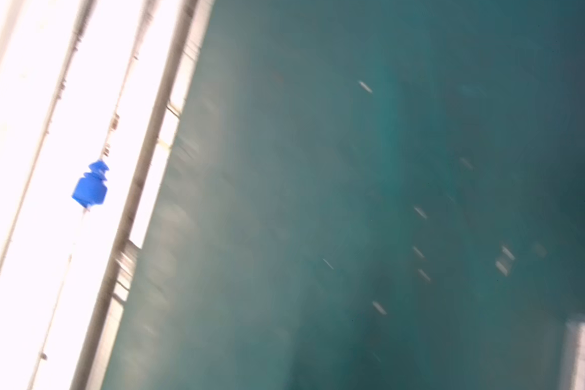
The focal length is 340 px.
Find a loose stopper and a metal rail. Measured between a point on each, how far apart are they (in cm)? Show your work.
Loose stopper: pixel (91, 186), depth ≈ 17.0 cm
Metal rail: pixel (6, 269), depth ≈ 16.2 cm
Offset across the image ≈ 5.2 cm
Depth offset = 17.0 - 16.2 = 0.8 cm
Straight-line distance = sqrt(offset across the image^2 + depth offset^2) = sqrt(5.2^2 + 0.8^2) = 5.3 cm
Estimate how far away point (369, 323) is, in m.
0.185
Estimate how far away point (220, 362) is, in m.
0.172
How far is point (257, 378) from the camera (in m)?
0.174
